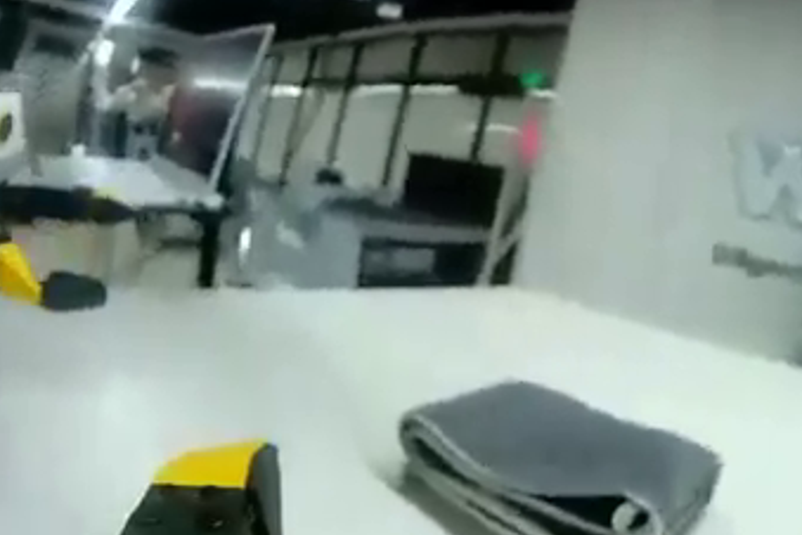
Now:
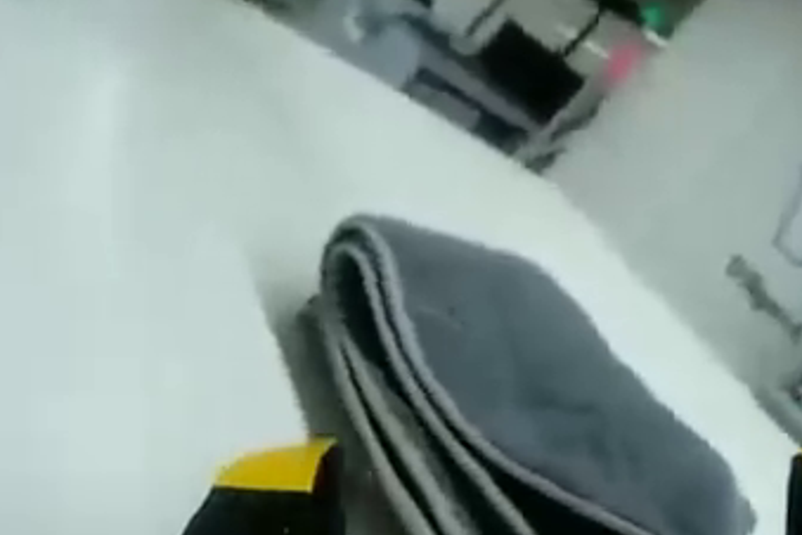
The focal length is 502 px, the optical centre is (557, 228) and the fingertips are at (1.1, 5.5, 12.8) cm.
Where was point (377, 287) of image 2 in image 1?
[437, 444]
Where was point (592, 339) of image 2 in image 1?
[574, 405]
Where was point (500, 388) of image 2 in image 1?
[528, 457]
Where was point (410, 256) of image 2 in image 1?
[446, 419]
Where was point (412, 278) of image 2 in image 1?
[453, 430]
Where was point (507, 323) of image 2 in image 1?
[519, 424]
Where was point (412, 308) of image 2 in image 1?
[462, 445]
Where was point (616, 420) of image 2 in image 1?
[597, 442]
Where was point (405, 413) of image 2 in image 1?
[482, 492]
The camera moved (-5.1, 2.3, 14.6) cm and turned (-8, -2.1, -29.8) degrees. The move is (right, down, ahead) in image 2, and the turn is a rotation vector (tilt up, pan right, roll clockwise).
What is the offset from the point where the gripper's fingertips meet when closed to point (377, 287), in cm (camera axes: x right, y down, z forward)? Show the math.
Match in image 1: (437, 444)
Lens distortion: too large to triangulate
Estimated depth ~ 16.7 cm
Right of the camera ~ -6.3 cm
Down from the camera ~ 2.1 cm
From the fingertips = (right, down, depth) - fingertips = (-6.3, 2.1, 16.7) - (1.1, 5.5, 12.8) = (-7.4, -3.4, 3.9) cm
If I closed now, would that point be between the fingertips? no
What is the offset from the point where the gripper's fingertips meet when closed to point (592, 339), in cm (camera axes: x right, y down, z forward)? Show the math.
Match in image 1: (574, 405)
Lens distortion: too large to triangulate
Estimated depth ~ 23.7 cm
Right of the camera = (x - centre x) * depth / focal length = (592 - 557) * 23.7 / 502 = 1.7 cm
Down from the camera = (y - centre y) * depth / focal length = (339 - 228) * 23.7 / 502 = 5.2 cm
From the fingertips = (right, down, depth) - fingertips = (1.7, 5.2, 23.7) - (1.1, 5.5, 12.8) = (0.6, -0.3, 10.9) cm
If I closed now, would that point be between the fingertips? no
